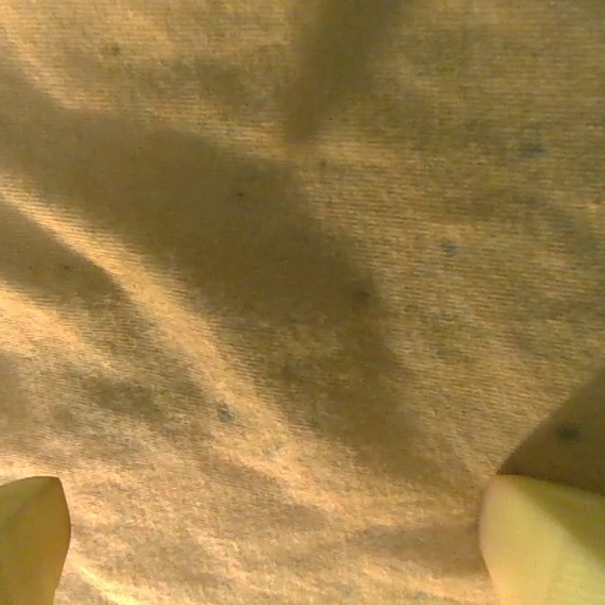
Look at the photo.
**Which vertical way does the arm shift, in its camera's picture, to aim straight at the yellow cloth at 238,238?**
Up.

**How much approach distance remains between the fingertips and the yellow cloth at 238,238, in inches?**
0.7 in.

